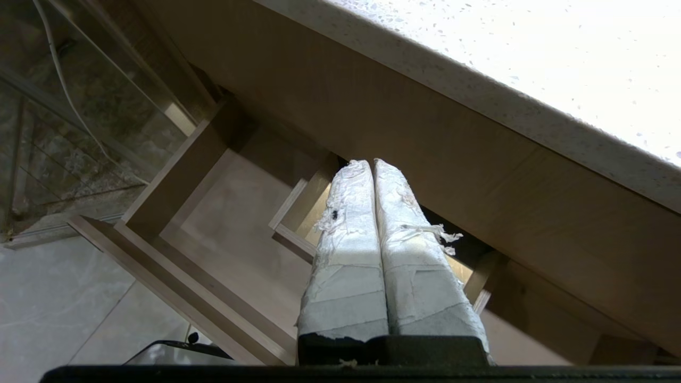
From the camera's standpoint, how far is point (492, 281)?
62.6cm

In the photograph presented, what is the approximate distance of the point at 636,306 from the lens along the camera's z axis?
0.47m

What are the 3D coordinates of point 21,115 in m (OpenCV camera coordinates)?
(-1.057, -0.251, 1.140)

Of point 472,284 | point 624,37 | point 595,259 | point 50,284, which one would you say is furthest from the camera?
point 50,284

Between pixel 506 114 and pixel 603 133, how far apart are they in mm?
62

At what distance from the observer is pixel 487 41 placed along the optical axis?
25.0 centimetres

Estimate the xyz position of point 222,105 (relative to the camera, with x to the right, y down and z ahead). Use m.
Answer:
(-0.263, -0.192, 0.761)

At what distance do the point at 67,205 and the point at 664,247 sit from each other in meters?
1.37

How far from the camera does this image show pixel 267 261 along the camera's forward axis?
29.98 inches

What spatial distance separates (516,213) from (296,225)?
17.99 inches

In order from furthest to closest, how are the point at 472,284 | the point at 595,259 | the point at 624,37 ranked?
the point at 472,284, the point at 595,259, the point at 624,37

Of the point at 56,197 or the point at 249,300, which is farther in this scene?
the point at 56,197

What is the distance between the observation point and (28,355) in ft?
3.12

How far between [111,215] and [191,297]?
0.63m

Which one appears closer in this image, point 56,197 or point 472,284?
point 472,284

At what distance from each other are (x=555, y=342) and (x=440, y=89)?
26.47 inches

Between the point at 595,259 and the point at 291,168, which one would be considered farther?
the point at 291,168

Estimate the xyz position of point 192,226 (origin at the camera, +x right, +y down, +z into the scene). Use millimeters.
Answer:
(-345, 80, 799)

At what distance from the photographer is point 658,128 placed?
223mm

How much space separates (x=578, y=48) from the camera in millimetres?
243

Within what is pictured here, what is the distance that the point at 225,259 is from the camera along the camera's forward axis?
76.9 centimetres

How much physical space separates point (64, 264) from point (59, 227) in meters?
0.11

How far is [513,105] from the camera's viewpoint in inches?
9.85
